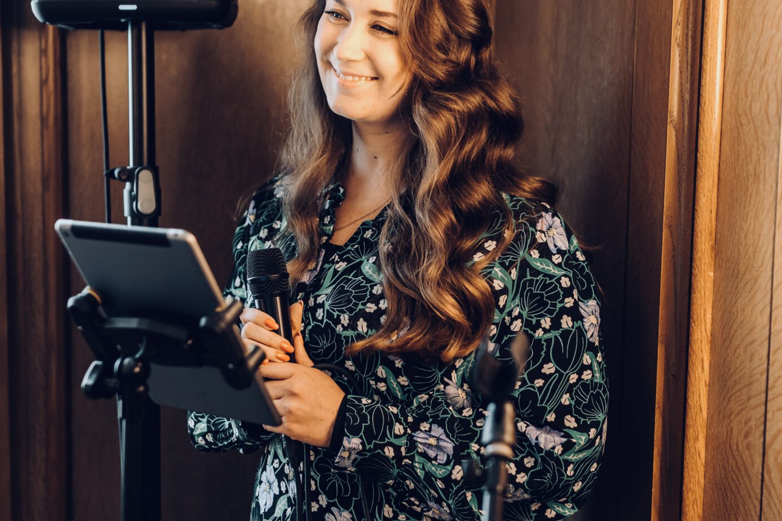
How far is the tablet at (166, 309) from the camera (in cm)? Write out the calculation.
Opposite edges: (55, 223), (277, 422)
True size ≈ 31.3 cm
Size in pixels = √((277 − 55)² + (422 − 223)²) = 298 px
Focal length ≈ 1160 px
Distance = focal length × true size / size in pixels = 1160 × 31.3 / 298 = 121.8 cm
